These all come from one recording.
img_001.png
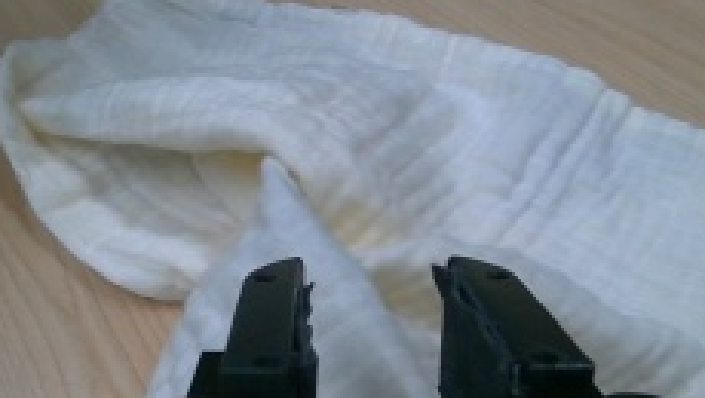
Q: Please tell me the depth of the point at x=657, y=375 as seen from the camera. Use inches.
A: 6.7
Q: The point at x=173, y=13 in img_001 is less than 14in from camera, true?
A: yes
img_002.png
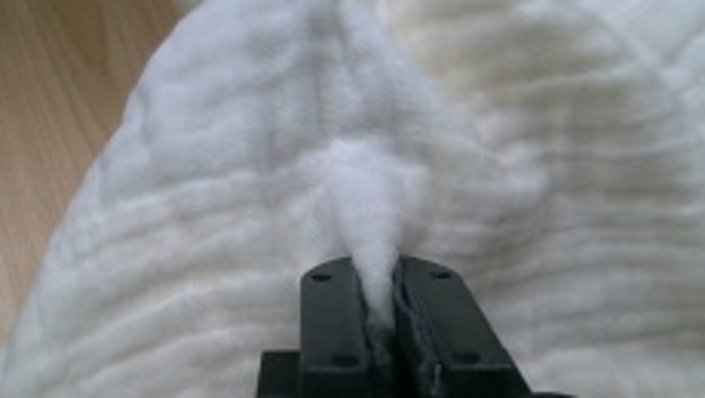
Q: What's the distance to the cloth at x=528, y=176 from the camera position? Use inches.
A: 4.7
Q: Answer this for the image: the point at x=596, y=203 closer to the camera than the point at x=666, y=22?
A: yes
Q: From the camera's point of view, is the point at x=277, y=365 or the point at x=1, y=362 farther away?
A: point at x=1, y=362
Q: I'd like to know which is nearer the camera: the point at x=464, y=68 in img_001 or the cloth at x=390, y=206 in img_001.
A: cloth at x=390, y=206 in img_001
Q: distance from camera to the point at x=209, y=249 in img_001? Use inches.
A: 7.7
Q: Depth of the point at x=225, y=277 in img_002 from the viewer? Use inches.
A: 4.4
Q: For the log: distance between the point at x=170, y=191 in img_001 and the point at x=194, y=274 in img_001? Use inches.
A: 1.3
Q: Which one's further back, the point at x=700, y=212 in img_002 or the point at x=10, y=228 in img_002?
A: point at x=10, y=228 in img_002
